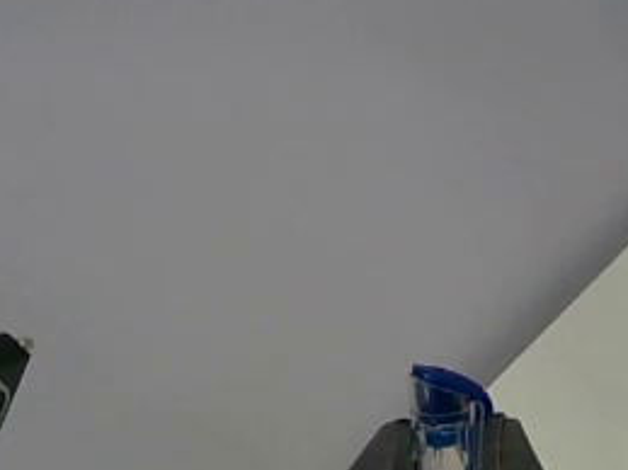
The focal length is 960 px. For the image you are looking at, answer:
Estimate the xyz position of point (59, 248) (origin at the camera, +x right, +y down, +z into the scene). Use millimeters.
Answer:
(-140, 9, 572)

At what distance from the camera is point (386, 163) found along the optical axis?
623 millimetres

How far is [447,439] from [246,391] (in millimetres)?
494

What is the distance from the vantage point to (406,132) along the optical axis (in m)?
0.622

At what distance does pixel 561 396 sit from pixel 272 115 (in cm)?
25.2

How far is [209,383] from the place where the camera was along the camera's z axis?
620 millimetres

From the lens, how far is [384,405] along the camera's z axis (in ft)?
2.177

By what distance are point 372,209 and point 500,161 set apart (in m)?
0.097

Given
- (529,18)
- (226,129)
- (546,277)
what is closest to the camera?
(226,129)

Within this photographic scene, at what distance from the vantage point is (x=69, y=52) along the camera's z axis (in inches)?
21.61

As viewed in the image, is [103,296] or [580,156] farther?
[580,156]

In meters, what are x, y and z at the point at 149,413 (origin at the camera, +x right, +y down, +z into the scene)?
(-0.100, 0.111, 0.612)

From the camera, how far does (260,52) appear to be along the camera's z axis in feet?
1.906

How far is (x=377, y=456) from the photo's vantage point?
0.411 ft

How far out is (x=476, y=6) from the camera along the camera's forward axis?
0.617m

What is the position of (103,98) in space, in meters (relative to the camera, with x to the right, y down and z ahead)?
(-0.112, -0.073, 0.560)

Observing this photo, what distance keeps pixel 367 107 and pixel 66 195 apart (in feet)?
0.602

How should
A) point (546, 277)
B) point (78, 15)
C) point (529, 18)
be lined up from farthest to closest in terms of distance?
point (546, 277)
point (529, 18)
point (78, 15)

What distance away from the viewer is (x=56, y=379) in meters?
0.588

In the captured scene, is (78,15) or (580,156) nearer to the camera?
(78,15)

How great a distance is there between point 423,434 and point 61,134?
447mm

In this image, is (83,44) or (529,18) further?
(529,18)

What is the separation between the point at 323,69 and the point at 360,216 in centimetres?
9.6
